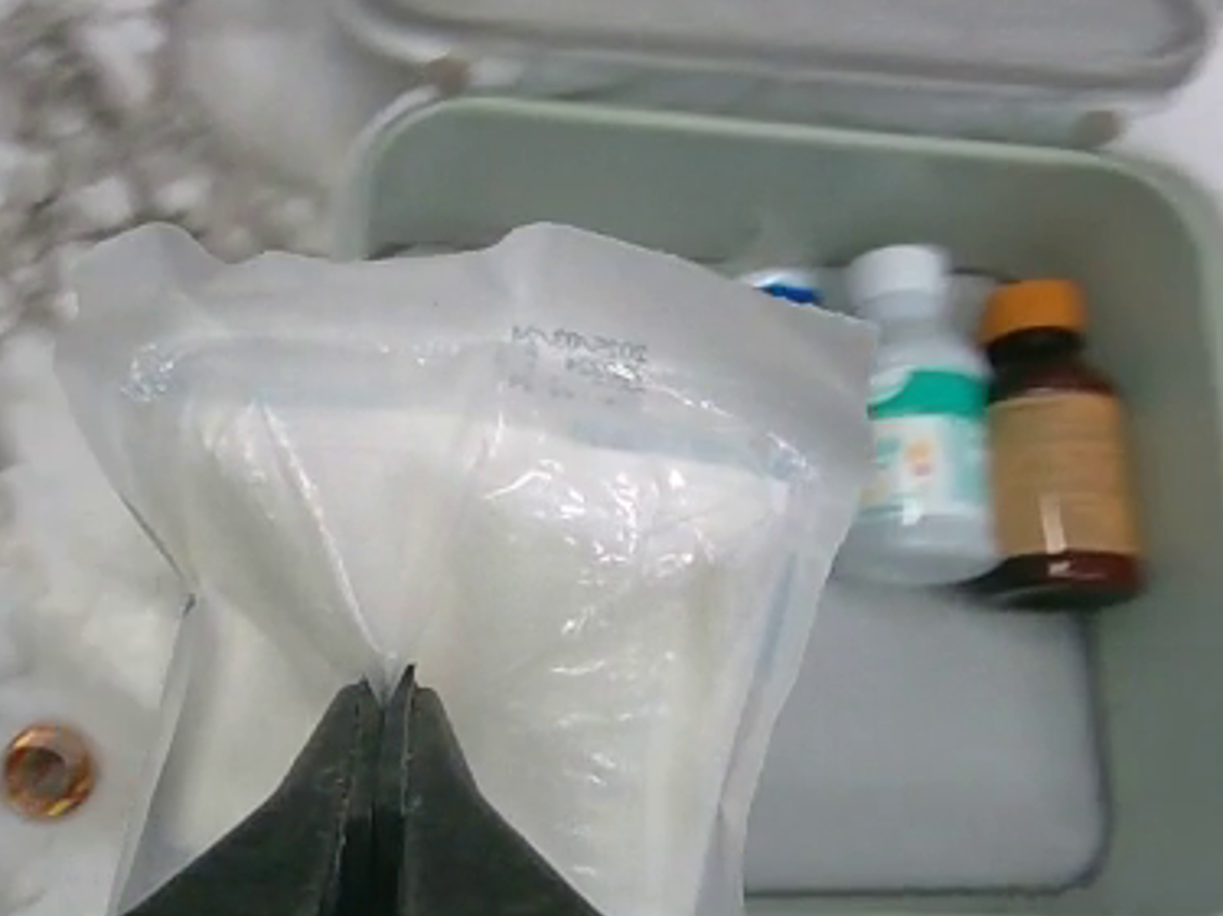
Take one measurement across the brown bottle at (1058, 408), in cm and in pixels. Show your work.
True size ≈ 10.1 cm
Opposite edges: (1058, 281), (1058, 607)
Size in the image = 607 - 281 = 326 px
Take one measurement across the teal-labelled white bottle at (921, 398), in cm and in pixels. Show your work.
True size ≈ 10.3 cm
Opposite edges: (915, 585), (926, 249)
Size in the image = sqrt((926 - 915)^2 + (585 - 249)^2) = 336 px
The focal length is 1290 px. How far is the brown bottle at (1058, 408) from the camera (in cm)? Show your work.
Distance from the camera = focal length * true size / size in the image = 1290 * 10.1 / 326 = 40.0 cm
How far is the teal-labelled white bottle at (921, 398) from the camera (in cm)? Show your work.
Distance from the camera = focal length * true size / size in the image = 1290 * 10.3 / 336 = 39.5 cm
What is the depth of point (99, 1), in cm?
42.6
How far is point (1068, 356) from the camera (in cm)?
38.7
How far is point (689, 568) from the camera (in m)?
0.165
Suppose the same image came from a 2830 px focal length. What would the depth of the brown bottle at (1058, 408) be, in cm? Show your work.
Distance from the camera = focal length * true size / size in the image = 2830 * 10.1 / 326 = 87.7 cm
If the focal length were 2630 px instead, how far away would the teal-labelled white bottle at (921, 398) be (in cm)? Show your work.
Distance from the camera = focal length * true size / size in the image = 2630 * 10.3 / 336 = 80.6 cm
